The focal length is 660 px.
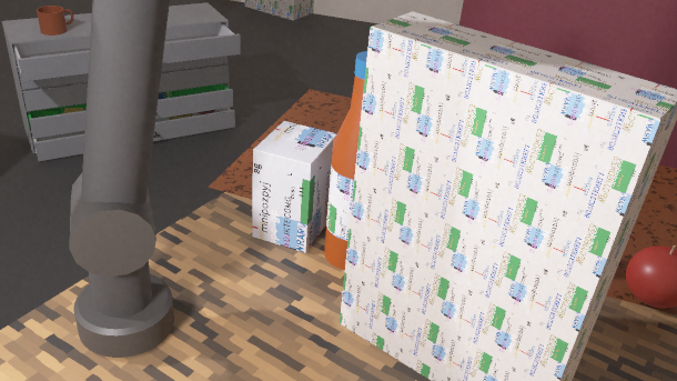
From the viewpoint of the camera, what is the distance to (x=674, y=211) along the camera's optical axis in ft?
2.84

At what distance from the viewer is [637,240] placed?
804 millimetres

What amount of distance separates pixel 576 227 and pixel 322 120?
616 millimetres

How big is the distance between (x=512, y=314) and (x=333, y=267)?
10.00 inches

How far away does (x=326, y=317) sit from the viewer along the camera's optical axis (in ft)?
2.13

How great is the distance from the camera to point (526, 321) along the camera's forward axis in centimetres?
49.7

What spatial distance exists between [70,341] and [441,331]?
33.6 cm

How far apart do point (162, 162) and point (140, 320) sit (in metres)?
2.02

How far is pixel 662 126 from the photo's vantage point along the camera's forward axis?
394 mm

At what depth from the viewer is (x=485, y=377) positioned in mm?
545

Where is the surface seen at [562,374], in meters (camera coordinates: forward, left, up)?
(0.495, -0.168, -0.138)

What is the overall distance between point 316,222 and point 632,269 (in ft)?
1.10

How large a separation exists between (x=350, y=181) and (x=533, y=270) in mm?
230

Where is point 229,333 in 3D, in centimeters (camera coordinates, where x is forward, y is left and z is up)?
(61.9, 10.4, -13.6)

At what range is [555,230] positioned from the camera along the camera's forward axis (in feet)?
1.48

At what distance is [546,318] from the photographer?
0.48 metres

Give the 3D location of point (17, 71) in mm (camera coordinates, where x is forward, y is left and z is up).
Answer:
(2337, 1148, 424)

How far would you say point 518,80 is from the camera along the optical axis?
1.402 feet
